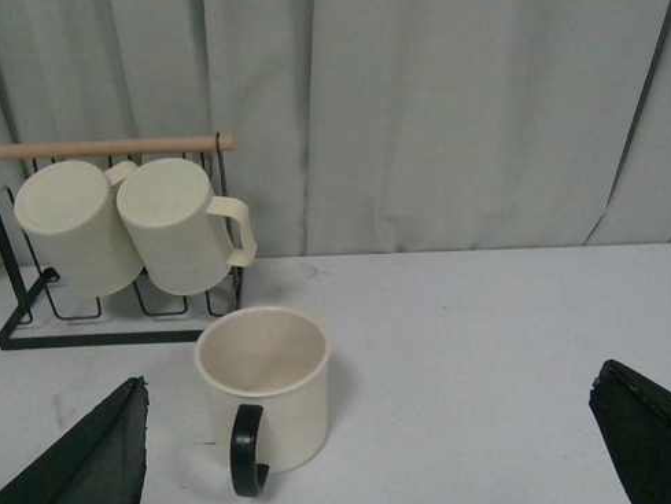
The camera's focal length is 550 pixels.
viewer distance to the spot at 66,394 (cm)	44.8
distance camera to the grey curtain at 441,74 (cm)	51.4
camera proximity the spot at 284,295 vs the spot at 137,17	spot at 137,17
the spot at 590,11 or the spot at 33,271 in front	spot at 590,11
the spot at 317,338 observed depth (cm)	39.0
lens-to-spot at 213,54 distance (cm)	47.4
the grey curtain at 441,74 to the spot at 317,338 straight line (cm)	28.0
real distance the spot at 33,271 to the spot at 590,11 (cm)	61.5
